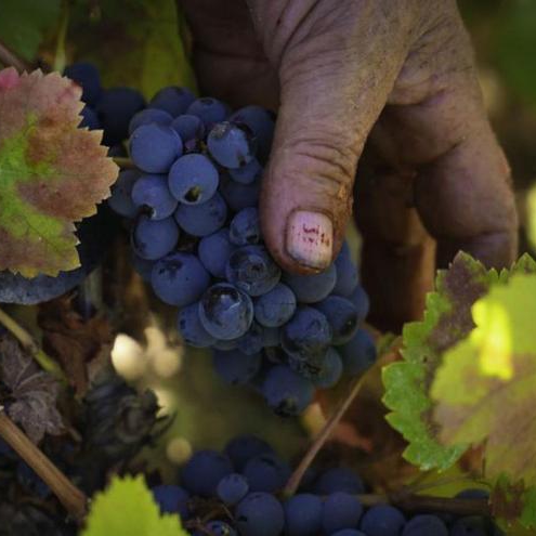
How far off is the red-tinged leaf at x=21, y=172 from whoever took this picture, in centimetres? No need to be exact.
about 39 centimetres
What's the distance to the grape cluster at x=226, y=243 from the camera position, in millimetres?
about 408 millimetres
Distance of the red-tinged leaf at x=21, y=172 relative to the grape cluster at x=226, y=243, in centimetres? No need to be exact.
about 6 centimetres
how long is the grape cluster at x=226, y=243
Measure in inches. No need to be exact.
about 4 inches
